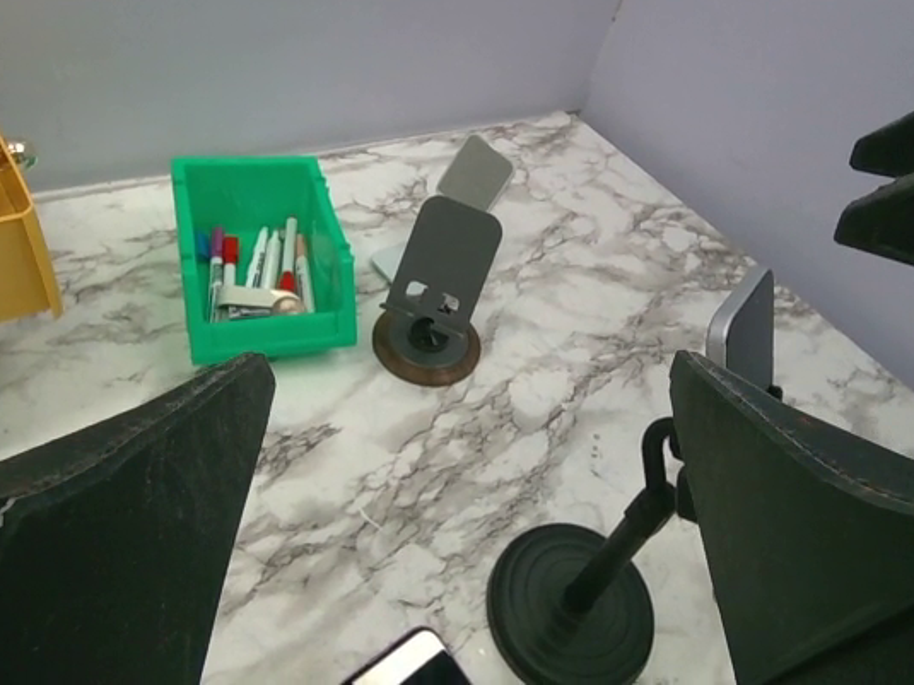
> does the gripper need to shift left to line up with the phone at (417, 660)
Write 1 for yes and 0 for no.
1
